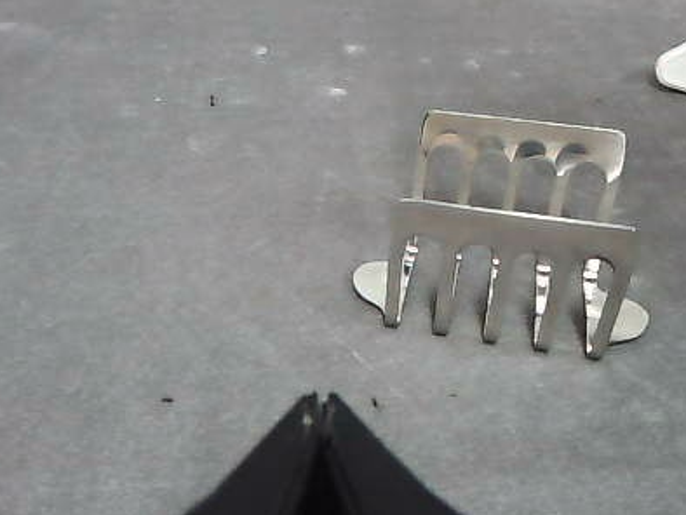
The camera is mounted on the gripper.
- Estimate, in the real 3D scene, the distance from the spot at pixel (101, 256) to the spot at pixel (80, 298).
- 29 millimetres
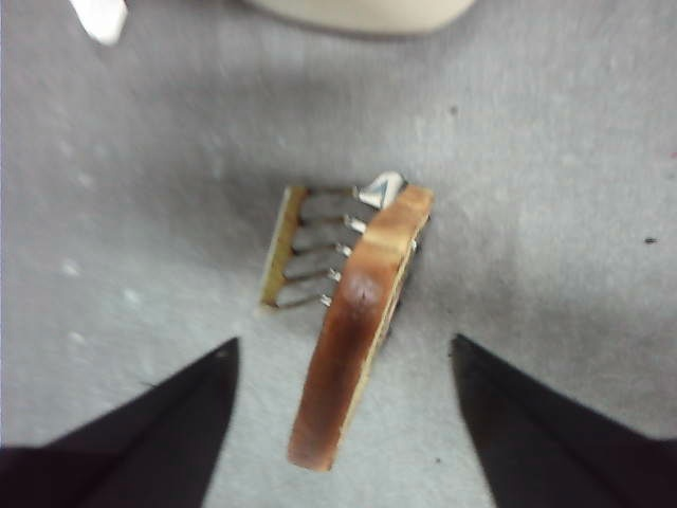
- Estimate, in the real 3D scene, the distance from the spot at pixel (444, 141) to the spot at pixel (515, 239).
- 69 millimetres
